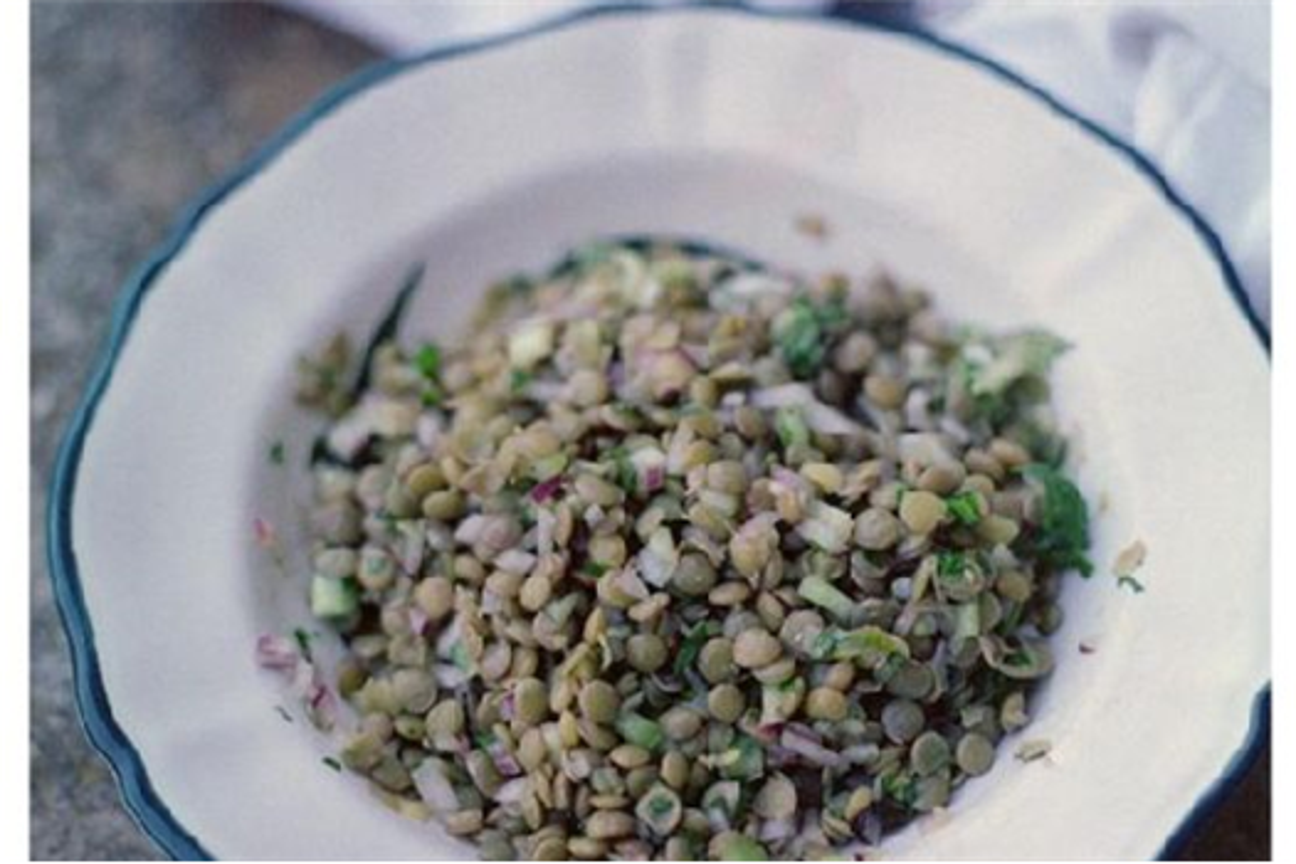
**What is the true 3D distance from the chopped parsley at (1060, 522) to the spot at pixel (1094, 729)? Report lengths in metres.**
Approximately 0.034 m

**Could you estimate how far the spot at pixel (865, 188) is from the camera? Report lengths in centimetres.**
Approximately 47.7 cm

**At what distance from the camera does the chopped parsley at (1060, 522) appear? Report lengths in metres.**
Approximately 0.437 m

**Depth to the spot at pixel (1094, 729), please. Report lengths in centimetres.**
Approximately 41.8 cm

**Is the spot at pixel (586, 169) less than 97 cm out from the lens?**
Yes

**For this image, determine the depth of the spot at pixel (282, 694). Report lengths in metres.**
Approximately 0.433 m

